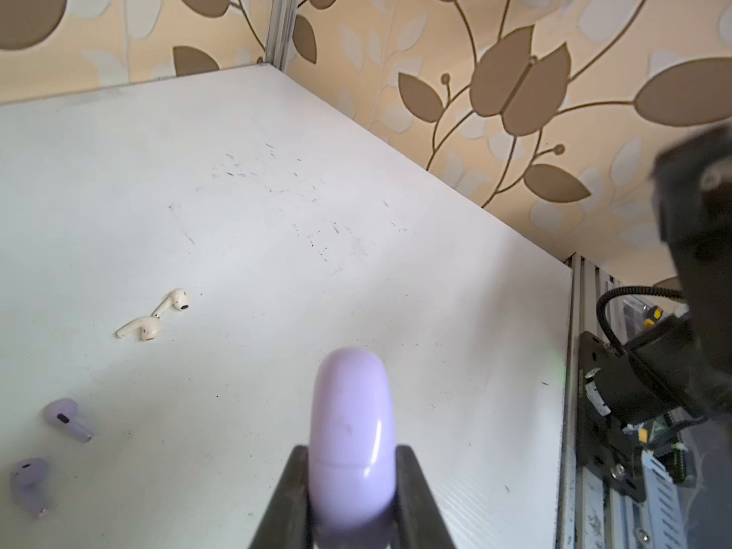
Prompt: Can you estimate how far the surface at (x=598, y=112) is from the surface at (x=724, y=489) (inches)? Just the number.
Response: 19.4

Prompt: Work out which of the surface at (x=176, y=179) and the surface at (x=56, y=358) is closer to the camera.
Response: surface at (x=56, y=358)

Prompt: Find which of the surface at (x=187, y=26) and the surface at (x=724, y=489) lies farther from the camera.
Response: surface at (x=187, y=26)

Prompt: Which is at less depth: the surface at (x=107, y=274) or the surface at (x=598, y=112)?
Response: surface at (x=107, y=274)

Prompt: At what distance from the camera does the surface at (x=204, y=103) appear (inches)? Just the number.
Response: 20.4

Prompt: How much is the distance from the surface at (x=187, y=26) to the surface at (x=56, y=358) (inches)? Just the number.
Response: 21.0

